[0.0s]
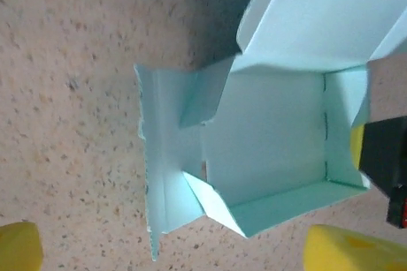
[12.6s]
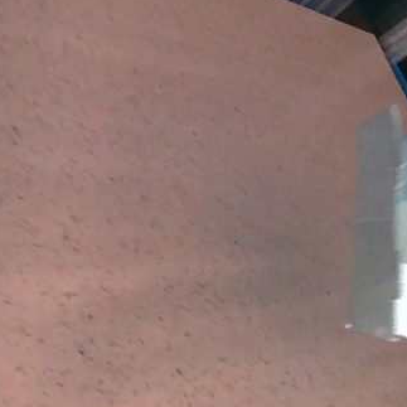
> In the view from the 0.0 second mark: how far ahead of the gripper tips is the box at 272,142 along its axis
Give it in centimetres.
approximately 16.7 cm
